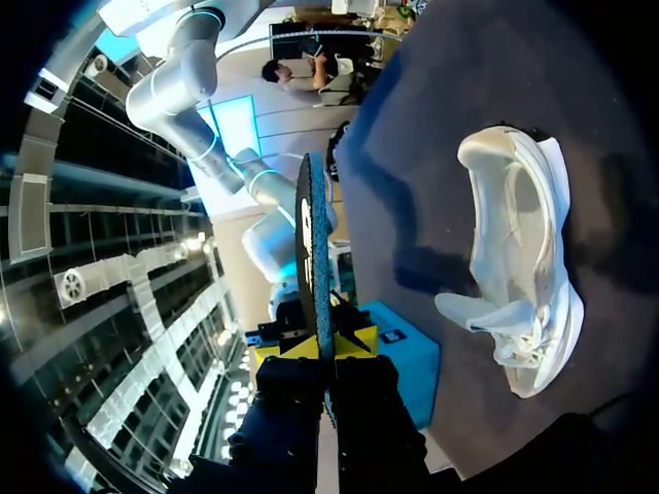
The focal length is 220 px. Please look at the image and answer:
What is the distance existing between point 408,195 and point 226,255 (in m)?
2.271

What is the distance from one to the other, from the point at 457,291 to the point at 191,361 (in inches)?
251.81

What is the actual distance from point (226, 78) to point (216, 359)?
7213 millimetres

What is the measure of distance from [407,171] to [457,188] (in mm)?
157

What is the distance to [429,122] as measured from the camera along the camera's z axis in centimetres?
30.4

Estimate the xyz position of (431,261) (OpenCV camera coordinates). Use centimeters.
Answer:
(20.9, 2.0, 40.3)

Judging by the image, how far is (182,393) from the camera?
11.956ft

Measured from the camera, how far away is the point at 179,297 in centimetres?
482.4

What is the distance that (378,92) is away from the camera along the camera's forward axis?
43.1cm

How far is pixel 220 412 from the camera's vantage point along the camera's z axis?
4.348 m

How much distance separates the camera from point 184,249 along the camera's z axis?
538.0 cm

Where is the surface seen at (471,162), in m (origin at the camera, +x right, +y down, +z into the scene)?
(0.119, -0.075, 0.141)

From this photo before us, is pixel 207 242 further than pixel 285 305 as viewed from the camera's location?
Yes

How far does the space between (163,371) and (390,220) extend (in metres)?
5.536

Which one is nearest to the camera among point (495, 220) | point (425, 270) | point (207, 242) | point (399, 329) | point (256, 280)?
point (495, 220)

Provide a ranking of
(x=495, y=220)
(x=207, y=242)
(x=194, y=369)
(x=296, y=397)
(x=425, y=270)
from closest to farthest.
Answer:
(x=296, y=397)
(x=495, y=220)
(x=425, y=270)
(x=194, y=369)
(x=207, y=242)

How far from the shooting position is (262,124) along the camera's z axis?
185.2 cm

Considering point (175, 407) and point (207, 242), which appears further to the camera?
point (207, 242)

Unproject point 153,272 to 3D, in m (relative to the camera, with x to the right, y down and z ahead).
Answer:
(-4.159, 0.481, 3.976)

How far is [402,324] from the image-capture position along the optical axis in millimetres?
536

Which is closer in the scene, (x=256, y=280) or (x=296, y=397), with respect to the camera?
(x=296, y=397)

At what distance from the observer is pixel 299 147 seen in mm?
2031

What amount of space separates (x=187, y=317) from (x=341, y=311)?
20.542 ft
